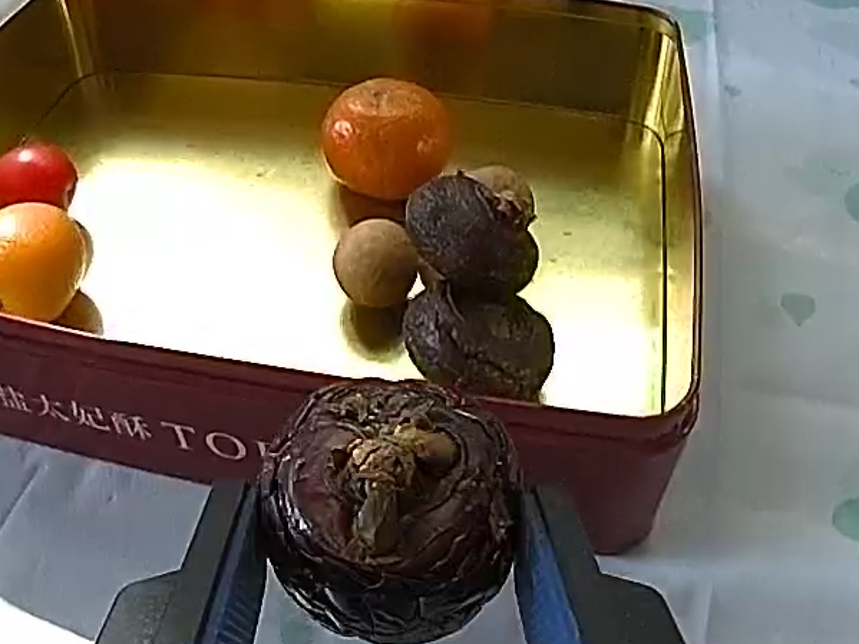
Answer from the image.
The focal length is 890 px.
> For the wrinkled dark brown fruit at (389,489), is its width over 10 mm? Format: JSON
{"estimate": true}
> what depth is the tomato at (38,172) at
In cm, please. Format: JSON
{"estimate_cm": 26.5}
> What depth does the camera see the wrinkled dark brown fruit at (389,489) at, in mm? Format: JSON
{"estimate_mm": 108}
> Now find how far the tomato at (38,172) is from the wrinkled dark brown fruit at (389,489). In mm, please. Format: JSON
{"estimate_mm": 203}
